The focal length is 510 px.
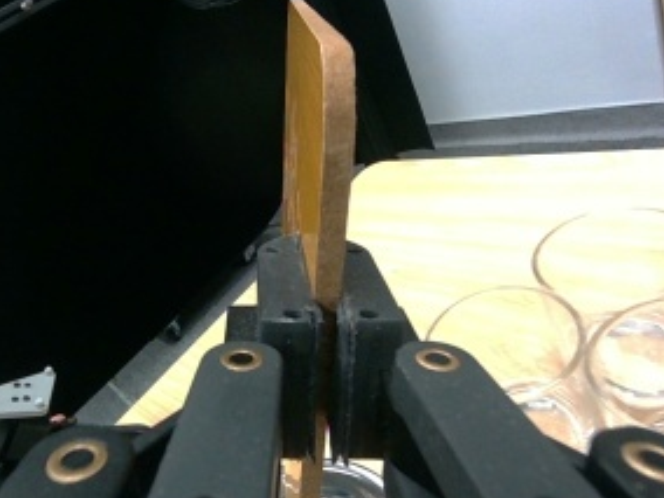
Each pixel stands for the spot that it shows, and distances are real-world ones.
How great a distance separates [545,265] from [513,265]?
0.427 ft

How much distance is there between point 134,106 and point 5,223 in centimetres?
43.6

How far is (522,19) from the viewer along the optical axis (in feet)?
4.836

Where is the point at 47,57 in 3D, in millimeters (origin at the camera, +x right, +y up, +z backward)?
(-659, 447, -1097)

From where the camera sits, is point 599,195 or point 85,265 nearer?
point 599,195

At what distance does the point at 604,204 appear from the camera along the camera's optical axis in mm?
426

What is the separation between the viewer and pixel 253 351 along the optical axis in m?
0.073

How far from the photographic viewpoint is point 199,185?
145.1cm

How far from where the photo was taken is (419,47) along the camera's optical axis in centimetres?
166.0

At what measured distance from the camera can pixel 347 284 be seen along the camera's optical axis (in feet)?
0.301

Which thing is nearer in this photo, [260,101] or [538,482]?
[538,482]

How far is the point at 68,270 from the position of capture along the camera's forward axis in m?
1.209

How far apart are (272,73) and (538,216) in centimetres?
126.2

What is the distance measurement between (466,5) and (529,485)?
1.677 m

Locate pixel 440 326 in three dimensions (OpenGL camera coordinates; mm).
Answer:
(57, -42, -284)

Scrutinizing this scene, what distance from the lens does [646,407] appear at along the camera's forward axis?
275 millimetres

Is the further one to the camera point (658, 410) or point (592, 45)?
point (592, 45)

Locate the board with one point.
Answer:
(321, 118)
